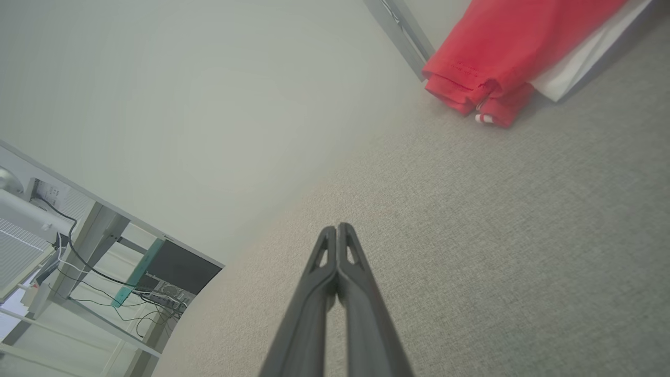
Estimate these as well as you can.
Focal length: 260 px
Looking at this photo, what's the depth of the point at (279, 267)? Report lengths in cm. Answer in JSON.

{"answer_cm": 37.4}

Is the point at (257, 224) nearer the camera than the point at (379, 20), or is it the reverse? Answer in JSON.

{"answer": "point at (379, 20)"}

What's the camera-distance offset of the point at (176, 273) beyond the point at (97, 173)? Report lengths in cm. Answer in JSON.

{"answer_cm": 71.3}

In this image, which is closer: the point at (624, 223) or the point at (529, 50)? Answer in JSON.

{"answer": "point at (624, 223)"}

